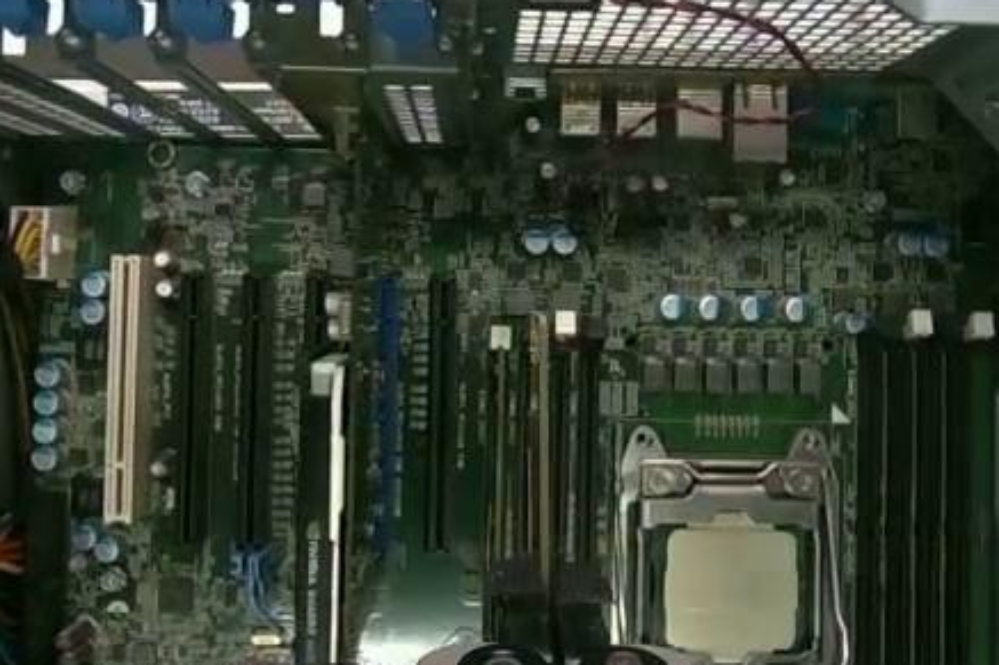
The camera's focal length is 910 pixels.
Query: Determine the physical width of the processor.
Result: Looks like 4.4 centimeters.
